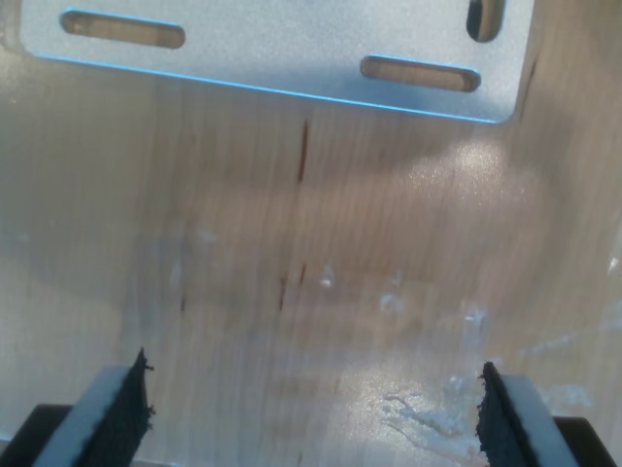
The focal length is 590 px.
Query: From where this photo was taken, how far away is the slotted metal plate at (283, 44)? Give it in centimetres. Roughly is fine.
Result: About 16 centimetres from the camera.
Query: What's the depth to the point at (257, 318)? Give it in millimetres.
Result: It's about 173 millimetres away.
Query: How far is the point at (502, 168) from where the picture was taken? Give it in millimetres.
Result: 167 millimetres.
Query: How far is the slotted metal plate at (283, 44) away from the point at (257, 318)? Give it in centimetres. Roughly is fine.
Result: The distance is about 8 centimetres.
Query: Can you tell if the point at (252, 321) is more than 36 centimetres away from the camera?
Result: no
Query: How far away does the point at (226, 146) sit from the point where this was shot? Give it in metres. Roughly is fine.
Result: I'd estimate 0.16 metres.
